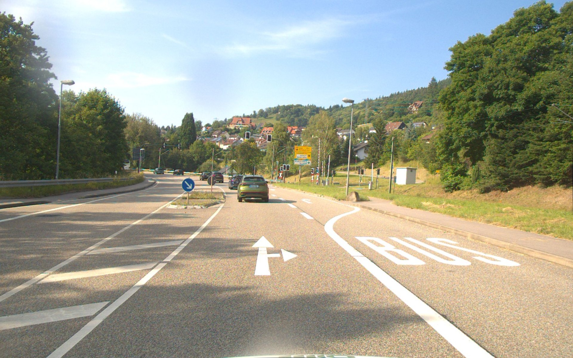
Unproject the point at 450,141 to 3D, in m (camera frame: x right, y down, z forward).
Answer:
(18.85, -3.93, 57.09)

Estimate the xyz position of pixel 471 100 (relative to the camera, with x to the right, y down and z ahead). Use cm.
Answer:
(2017, -810, 5385)

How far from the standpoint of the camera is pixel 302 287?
22.5ft

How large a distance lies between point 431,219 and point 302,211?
628 cm

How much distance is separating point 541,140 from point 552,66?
26.5 ft

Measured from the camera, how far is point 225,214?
19.4 m

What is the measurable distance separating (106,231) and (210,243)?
3.95 metres

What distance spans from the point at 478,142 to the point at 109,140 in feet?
147

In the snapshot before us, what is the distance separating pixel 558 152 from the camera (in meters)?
41.8

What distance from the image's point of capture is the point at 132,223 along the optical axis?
15550 millimetres

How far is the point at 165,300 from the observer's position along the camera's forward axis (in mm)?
6082

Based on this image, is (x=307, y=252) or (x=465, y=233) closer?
(x=307, y=252)

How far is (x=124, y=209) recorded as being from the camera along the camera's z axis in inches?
839

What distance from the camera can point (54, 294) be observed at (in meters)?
6.35

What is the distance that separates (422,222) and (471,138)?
39863 mm

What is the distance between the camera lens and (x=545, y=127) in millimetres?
45432

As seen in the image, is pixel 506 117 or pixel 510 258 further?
pixel 506 117

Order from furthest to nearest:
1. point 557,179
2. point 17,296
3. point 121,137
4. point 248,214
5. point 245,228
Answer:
point 121,137
point 557,179
point 248,214
point 245,228
point 17,296

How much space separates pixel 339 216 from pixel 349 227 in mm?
4320

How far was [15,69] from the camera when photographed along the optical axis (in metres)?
33.4

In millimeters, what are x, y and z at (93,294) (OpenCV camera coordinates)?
(-2603, 1487, 6351)

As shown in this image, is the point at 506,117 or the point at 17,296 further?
the point at 506,117

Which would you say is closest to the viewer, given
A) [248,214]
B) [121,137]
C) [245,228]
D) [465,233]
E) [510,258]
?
[510,258]
